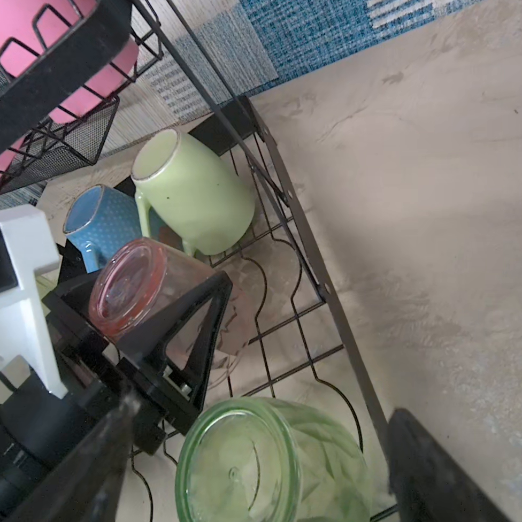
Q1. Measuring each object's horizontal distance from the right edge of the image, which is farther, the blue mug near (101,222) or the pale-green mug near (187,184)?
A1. The blue mug.

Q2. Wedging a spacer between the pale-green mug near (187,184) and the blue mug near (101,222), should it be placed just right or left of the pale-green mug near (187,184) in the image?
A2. Left.

